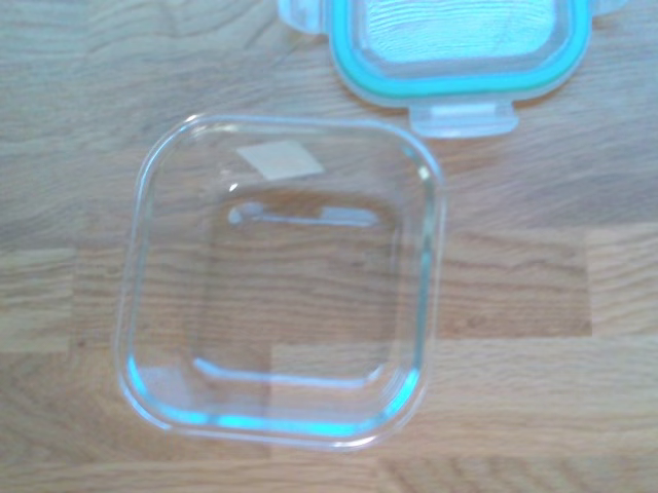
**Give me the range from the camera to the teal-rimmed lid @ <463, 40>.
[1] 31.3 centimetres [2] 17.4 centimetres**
1

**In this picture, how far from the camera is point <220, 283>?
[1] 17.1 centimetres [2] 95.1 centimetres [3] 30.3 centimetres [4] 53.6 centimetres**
3

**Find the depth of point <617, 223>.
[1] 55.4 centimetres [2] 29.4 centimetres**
2

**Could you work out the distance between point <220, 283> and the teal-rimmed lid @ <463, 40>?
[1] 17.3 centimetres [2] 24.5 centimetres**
1

